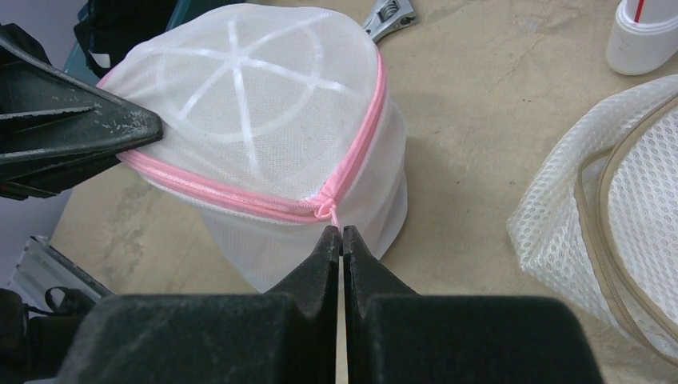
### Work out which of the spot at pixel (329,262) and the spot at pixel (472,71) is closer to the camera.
spot at pixel (329,262)

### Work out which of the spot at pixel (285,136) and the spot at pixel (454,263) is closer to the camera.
spot at pixel (285,136)

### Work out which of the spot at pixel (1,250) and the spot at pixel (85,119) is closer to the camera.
spot at pixel (85,119)

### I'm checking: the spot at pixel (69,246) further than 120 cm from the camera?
no

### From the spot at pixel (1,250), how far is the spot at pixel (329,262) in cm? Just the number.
70.7

